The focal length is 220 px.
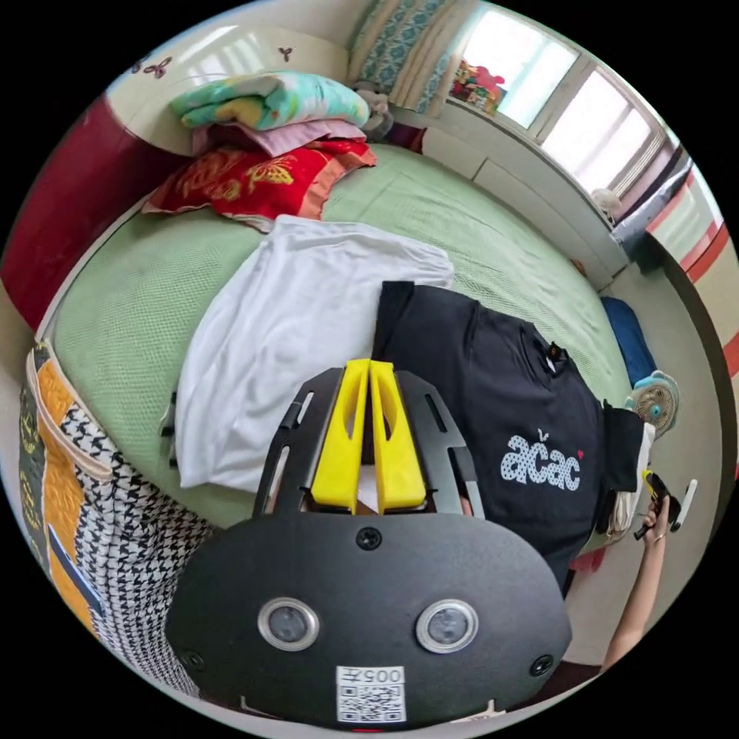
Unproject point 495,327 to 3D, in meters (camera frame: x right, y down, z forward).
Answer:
(0.236, -0.092, 0.371)

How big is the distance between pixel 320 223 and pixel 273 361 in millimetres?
252

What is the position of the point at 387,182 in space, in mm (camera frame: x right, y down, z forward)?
(51, -647, 555)

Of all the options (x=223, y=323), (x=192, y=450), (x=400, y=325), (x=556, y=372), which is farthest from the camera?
(x=556, y=372)

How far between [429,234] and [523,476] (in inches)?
22.46

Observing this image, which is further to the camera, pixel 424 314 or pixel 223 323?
pixel 424 314

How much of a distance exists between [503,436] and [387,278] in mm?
308

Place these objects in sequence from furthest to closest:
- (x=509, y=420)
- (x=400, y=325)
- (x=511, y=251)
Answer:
(x=511, y=251) > (x=509, y=420) > (x=400, y=325)

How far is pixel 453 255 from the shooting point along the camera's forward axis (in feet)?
1.451

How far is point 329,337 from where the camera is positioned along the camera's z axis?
0.234 meters

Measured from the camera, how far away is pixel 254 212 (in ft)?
1.044

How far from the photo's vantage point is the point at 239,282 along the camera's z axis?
215mm

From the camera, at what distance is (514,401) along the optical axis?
33.6 centimetres

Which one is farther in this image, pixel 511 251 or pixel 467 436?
pixel 511 251

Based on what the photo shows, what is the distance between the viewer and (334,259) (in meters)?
0.273

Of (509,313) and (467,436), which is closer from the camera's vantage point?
(467,436)

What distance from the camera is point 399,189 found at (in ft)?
1.804

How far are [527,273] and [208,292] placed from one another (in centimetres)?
86.7

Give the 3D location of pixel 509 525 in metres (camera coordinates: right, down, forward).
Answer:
(0.225, 0.245, 0.258)

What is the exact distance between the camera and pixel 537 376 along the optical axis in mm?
380

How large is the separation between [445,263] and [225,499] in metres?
0.456

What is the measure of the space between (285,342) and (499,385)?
13.30 inches

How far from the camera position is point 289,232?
0.270 m
